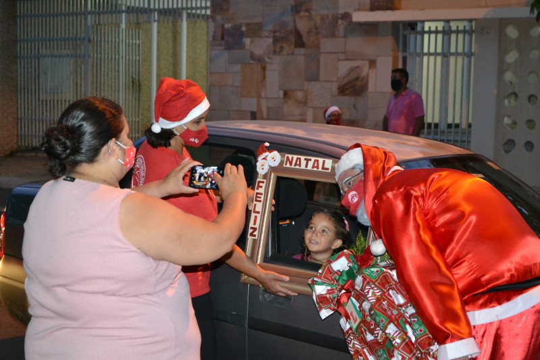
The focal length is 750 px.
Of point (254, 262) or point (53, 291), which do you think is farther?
point (254, 262)

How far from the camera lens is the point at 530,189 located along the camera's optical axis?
163 inches

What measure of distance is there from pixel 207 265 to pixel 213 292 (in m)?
0.25

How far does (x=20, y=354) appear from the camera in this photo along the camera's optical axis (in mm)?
5074

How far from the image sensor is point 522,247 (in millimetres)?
2727

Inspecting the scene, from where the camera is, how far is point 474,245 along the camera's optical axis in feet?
8.73

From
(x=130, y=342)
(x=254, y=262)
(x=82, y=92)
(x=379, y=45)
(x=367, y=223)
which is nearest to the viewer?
(x=130, y=342)

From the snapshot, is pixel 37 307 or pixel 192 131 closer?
pixel 37 307

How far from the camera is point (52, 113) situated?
1612cm

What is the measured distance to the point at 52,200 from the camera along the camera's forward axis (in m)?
2.47

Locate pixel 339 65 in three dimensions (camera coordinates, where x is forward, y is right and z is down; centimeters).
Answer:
(1184, 110, -180)

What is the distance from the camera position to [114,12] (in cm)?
1486

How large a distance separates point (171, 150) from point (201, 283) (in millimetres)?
672

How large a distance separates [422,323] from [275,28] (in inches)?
398

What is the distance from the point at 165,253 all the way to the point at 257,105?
34.1ft

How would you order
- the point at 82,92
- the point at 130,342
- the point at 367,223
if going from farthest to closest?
the point at 82,92 → the point at 367,223 → the point at 130,342

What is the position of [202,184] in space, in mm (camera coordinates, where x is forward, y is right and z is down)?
(2906, -261, 18)

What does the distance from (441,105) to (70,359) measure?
982 cm

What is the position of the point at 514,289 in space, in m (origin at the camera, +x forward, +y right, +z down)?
(2.70, 0.87, 0.39)

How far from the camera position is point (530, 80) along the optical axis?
11.1 meters

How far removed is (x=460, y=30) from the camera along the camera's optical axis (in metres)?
11.3

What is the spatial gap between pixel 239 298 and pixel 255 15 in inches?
372

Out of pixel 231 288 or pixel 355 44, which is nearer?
pixel 231 288
